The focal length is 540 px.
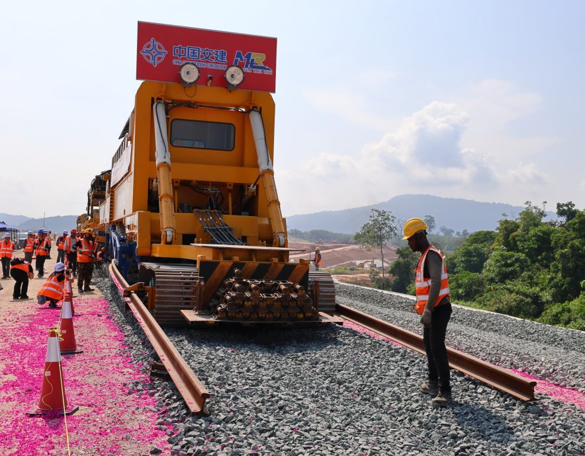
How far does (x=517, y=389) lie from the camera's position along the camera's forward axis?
17.1ft

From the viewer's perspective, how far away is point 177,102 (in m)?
10.0

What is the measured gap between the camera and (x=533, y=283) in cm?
2527

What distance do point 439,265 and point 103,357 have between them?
4150mm

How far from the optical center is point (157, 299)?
746 centimetres

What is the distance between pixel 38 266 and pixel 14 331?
36.1 ft

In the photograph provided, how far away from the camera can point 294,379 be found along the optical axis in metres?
5.59

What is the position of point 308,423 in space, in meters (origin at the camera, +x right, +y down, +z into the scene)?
(0.13, 1.58, 4.35)

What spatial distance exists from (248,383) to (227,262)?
259 cm

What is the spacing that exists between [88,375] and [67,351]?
127 cm

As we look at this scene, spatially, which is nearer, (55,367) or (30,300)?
(55,367)

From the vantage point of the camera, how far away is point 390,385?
18.1 ft

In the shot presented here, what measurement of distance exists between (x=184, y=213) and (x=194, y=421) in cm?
545

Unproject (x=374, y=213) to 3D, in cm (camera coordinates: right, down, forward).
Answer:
(819, -149, 5403)

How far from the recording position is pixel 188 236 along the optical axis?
9.47 metres

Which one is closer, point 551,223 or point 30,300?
point 30,300

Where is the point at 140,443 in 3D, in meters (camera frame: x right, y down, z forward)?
(-1.12, 1.59, 3.97)

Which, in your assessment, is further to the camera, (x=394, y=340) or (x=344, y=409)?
(x=394, y=340)

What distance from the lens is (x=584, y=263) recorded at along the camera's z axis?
72.6 ft

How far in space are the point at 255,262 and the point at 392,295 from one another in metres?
9.56

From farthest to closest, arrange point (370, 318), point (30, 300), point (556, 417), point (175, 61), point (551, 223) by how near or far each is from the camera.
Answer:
1. point (551, 223)
2. point (30, 300)
3. point (175, 61)
4. point (370, 318)
5. point (556, 417)

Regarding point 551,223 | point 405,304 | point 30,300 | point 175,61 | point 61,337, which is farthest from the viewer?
point 551,223

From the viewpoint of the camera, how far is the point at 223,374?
552 centimetres
